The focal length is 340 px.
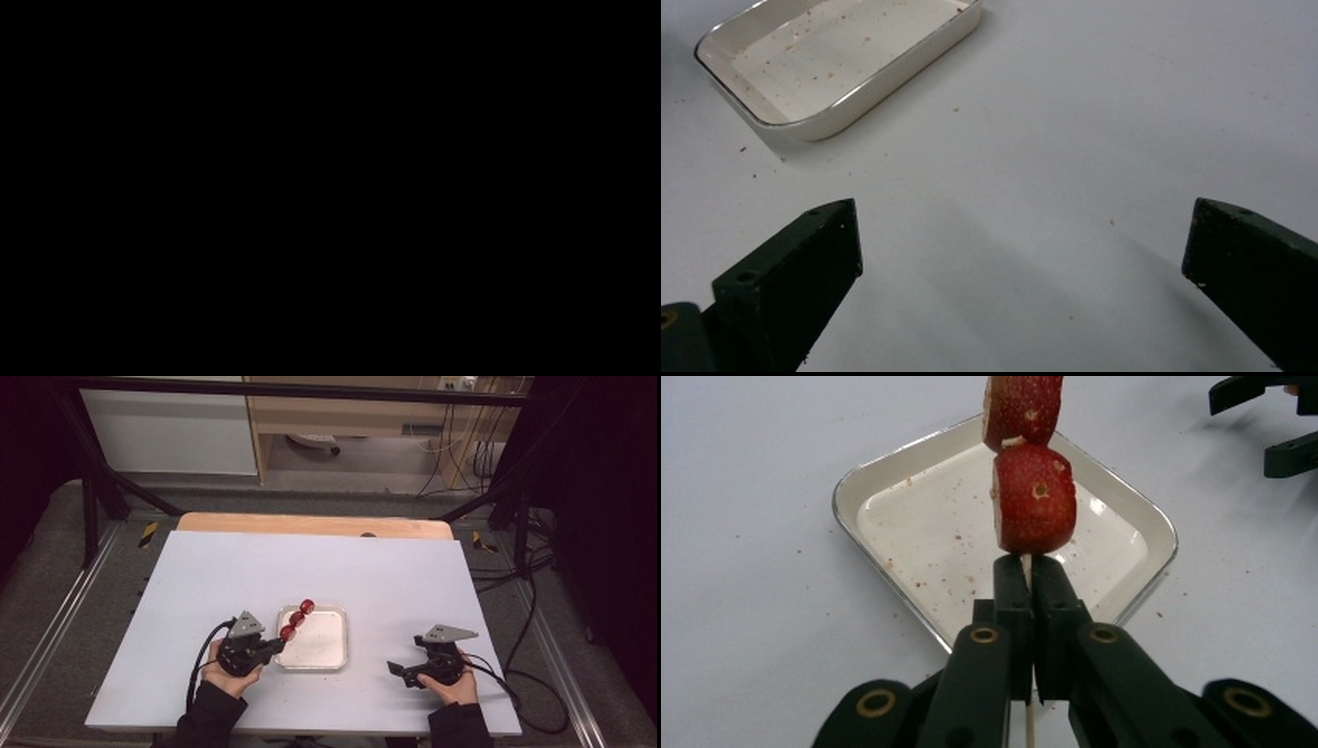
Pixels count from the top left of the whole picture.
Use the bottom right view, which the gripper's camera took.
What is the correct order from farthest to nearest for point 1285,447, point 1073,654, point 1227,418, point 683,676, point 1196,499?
point 1227,418 → point 1196,499 → point 1285,447 → point 683,676 → point 1073,654

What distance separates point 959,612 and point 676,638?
0.119 meters

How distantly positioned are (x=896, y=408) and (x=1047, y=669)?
0.234 m

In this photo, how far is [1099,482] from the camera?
21.7 cm

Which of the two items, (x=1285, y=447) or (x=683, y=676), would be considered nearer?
(x=683, y=676)

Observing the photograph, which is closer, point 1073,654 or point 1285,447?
point 1073,654

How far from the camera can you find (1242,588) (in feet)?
0.659

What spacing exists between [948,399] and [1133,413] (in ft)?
0.522

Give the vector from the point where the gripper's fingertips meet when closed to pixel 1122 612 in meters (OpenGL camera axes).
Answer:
(0.053, -0.016, -0.047)

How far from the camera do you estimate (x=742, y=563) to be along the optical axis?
0.536 feet

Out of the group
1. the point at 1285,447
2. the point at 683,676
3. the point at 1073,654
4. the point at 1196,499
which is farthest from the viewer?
the point at 1196,499

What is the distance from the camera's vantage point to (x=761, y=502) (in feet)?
0.604

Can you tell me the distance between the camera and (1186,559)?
20.8 centimetres

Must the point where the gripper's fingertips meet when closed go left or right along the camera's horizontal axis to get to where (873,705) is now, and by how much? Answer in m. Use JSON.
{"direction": "left", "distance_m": 0.029}

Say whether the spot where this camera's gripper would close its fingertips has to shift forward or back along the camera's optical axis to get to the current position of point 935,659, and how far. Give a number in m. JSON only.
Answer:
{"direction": "forward", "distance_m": 0.038}

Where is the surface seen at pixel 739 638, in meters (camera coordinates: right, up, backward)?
(-0.108, -0.033, -0.144)

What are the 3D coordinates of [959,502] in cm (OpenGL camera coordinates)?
(-1.8, 3.6, -20.1)

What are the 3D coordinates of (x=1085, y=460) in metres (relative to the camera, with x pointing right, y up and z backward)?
(0.062, 0.066, -0.218)

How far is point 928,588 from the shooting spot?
0.167 meters

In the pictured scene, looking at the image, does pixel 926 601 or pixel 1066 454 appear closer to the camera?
pixel 926 601

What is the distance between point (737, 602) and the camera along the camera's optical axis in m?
0.153

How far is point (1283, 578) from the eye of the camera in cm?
21.1

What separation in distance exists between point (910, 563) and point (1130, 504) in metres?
0.138

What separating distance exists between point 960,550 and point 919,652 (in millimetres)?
58

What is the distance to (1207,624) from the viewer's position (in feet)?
0.603

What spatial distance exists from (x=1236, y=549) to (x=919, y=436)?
0.226m

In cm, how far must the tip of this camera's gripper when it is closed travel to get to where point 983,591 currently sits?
5.9
